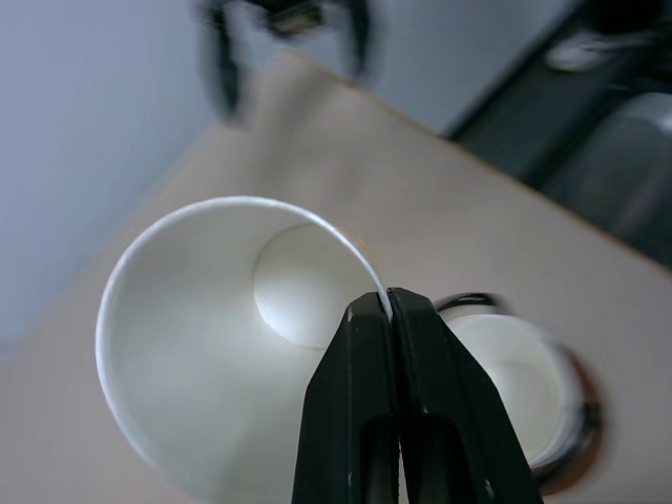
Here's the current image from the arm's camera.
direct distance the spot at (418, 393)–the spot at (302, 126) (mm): 456
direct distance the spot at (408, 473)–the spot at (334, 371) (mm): 20
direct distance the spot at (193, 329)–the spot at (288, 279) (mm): 38
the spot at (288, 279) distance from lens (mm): 148
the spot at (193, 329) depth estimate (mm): 124
